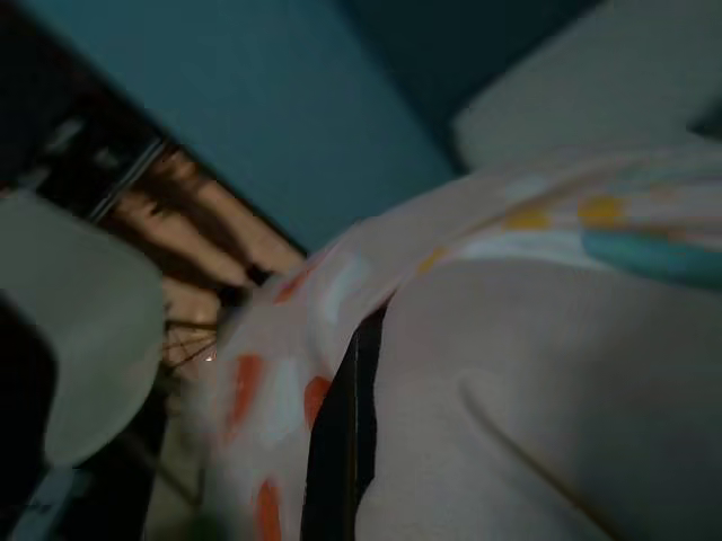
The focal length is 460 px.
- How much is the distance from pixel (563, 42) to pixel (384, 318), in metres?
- 0.931m
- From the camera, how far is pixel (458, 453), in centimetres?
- 6.2cm
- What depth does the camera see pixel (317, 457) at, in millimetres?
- 71mm
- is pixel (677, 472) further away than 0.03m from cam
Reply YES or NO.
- YES
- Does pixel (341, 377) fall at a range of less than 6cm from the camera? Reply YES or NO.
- NO
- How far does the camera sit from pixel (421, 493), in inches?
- 2.3in
